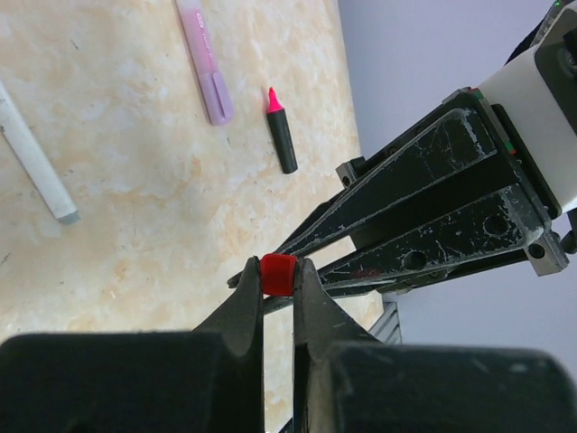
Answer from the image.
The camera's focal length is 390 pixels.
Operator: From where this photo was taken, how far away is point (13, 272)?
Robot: 20.8cm, roughly.
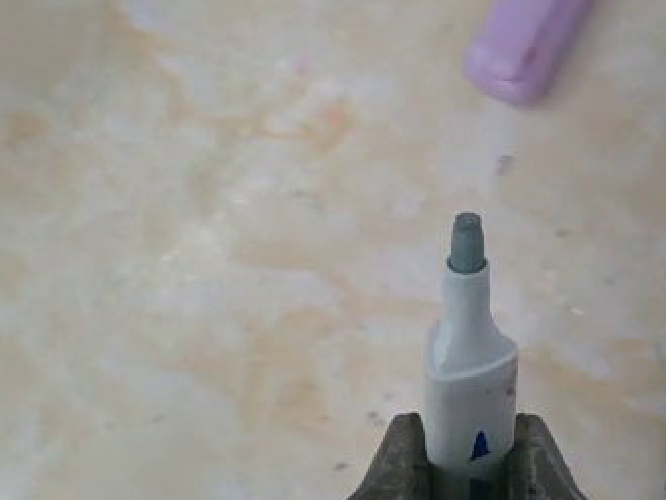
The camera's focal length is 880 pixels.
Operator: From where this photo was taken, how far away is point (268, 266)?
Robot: 27.9cm, roughly.
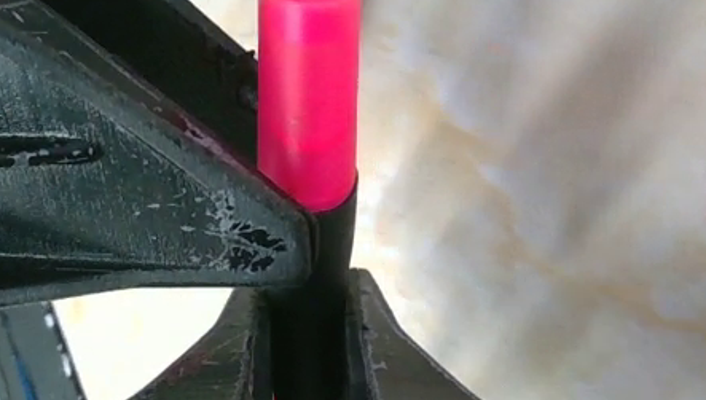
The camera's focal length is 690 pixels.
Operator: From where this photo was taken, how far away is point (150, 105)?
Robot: 9.5cm, roughly.
